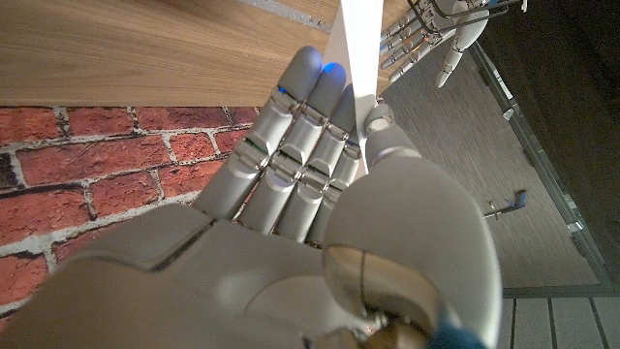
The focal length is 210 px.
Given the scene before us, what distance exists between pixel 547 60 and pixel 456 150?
66.9 cm

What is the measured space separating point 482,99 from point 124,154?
2.011 metres

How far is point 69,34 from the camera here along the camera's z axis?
280mm

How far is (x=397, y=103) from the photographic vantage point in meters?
1.894

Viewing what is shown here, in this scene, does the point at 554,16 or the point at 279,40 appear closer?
the point at 279,40

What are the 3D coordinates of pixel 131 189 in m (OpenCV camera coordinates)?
(-0.326, 0.013, 0.385)

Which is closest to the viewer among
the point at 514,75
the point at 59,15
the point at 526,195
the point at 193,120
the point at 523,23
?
the point at 59,15

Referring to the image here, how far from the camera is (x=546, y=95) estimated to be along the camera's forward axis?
1.298 m

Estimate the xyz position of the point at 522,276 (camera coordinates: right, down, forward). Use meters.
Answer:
(1.620, 0.680, 1.672)

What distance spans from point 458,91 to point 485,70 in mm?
186

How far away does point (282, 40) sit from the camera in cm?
44.4

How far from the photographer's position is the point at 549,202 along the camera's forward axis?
1476mm

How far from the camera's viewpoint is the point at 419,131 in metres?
1.845

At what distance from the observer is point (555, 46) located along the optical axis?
3.857 ft

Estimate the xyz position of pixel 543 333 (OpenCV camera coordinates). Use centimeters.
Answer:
(149.4, 91.2, 140.1)

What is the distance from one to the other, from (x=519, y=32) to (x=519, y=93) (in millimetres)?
333

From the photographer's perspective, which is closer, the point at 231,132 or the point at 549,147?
the point at 231,132

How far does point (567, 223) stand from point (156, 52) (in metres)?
2.290

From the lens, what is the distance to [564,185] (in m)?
1.409

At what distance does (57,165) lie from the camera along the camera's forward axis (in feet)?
1.107

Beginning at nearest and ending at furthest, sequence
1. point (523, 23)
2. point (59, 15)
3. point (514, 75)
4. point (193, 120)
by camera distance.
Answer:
point (59, 15), point (193, 120), point (523, 23), point (514, 75)

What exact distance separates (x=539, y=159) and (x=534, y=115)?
0.918 feet
